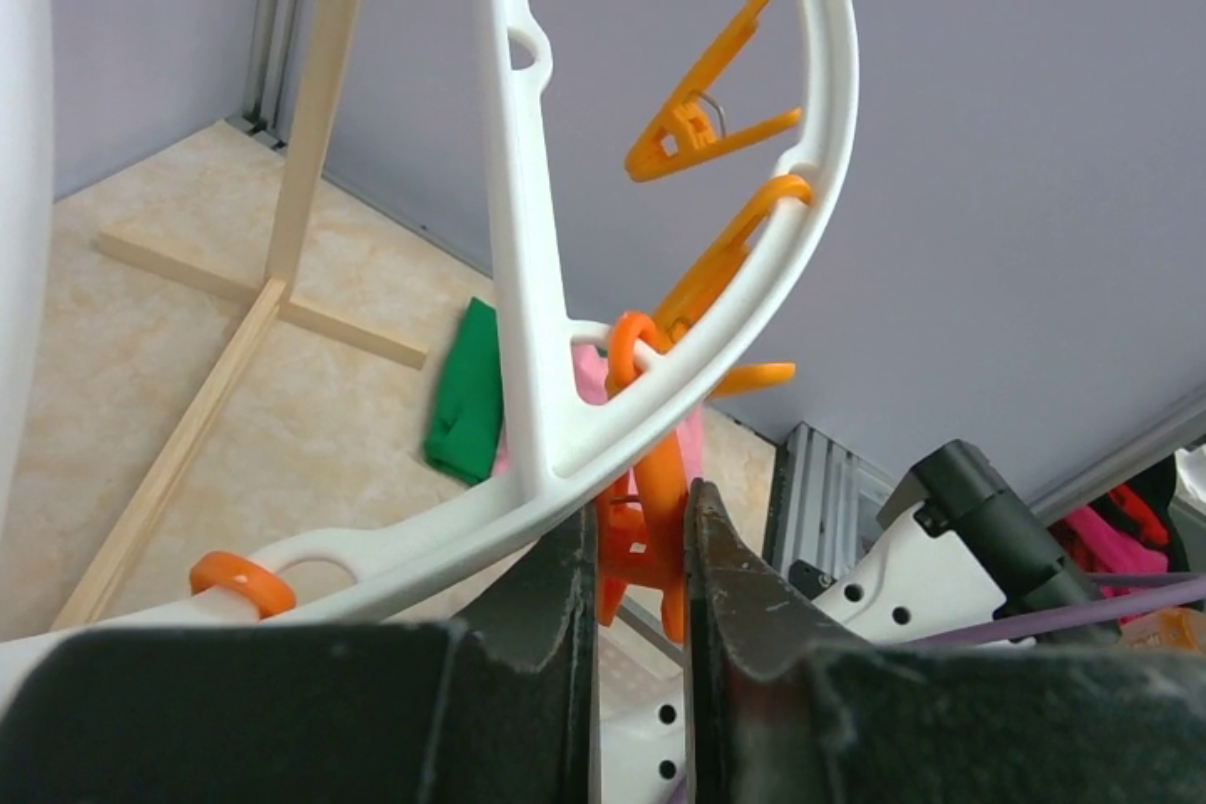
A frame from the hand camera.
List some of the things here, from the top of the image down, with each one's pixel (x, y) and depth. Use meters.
wooden stand: [116, 238], 0.588 m
green cloth: [461, 441], 0.621 m
red cloth: [1151, 530], 0.895 m

